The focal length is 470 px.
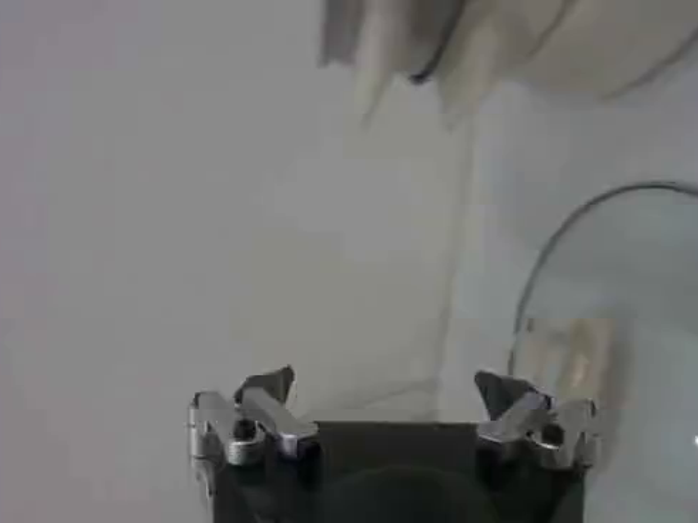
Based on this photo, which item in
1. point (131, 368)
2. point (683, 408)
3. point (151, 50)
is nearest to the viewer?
point (683, 408)

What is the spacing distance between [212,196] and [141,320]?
193 mm

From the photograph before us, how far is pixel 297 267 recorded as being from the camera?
2.114 feet

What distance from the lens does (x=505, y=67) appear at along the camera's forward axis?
0.267 metres

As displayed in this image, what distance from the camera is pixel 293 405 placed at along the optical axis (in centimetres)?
67.6

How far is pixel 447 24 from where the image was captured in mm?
248

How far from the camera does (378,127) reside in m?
0.622

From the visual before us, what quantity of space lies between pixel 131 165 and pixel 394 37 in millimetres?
464

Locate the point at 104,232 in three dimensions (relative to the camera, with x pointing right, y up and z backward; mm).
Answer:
(-314, 38, -610)

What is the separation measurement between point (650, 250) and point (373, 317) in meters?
0.412

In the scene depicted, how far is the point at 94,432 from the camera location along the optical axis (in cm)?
65.4

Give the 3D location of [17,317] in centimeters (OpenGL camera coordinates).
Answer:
(-43.1, -7.3, -61.8)

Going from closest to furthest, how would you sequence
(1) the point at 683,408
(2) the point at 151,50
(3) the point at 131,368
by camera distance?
(1) the point at 683,408
(2) the point at 151,50
(3) the point at 131,368

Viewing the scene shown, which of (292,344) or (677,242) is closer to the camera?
(677,242)

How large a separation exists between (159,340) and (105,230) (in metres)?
0.160

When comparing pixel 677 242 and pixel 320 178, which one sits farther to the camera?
pixel 320 178

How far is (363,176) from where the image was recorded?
632mm

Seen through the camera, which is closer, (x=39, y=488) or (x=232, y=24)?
(x=232, y=24)

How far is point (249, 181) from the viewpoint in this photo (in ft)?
2.026

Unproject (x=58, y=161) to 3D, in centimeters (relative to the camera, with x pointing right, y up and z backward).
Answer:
(-36.0, 12.4, -58.9)

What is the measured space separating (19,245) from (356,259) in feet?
1.414

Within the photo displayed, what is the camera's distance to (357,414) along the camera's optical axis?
68.7 centimetres

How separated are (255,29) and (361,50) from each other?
1.342 ft
